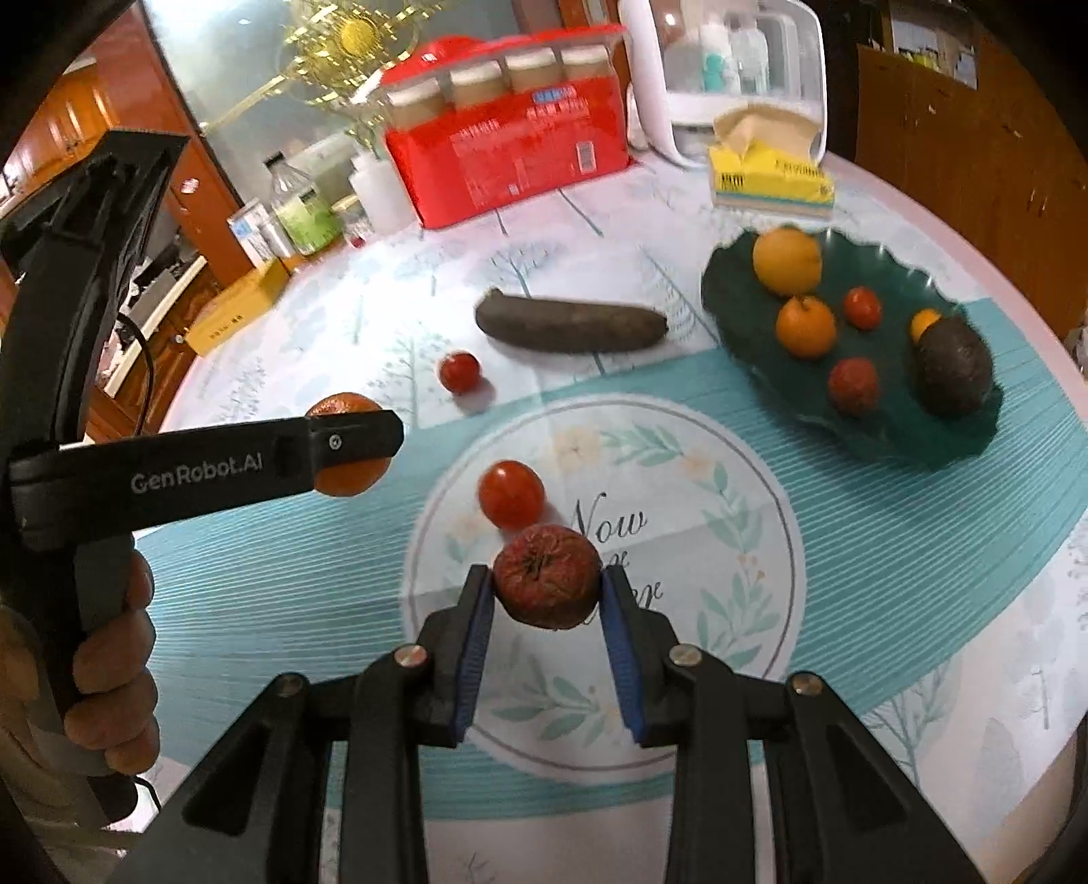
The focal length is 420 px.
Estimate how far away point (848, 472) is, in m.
0.178
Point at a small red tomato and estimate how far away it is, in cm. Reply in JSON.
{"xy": [511, 492], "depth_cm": 19.0}
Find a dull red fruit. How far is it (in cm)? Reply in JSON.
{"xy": [545, 572], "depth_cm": 11.1}
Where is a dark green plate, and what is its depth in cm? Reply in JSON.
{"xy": [901, 431], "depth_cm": 17.0}
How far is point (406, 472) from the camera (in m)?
0.243
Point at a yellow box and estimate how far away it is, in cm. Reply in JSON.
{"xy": [258, 290], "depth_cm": 43.5}
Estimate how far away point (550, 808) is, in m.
0.132
